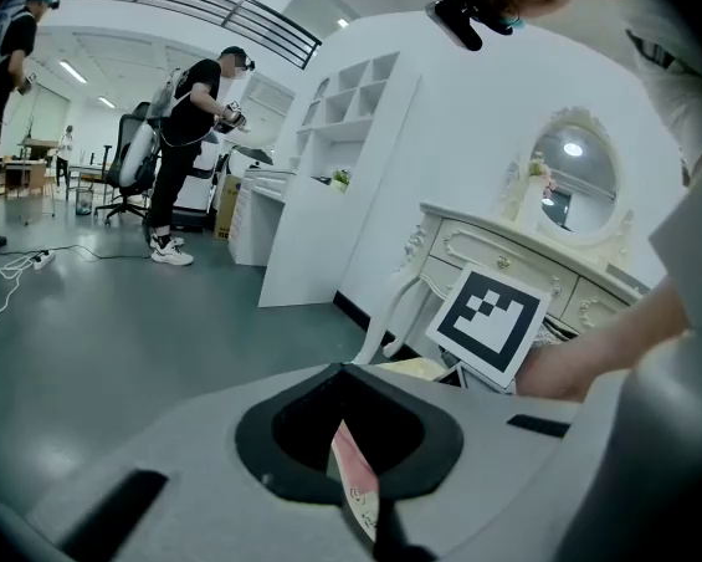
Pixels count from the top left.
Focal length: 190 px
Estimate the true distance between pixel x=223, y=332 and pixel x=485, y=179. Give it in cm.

Straight line: 142.7 cm.

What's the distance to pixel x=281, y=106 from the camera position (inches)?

Depth: 108.6 in.

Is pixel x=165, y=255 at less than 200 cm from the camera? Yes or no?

yes

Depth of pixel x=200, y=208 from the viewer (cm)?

Estimated at 156.1 cm.

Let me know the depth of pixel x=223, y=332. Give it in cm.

About 71.1 cm from the camera.

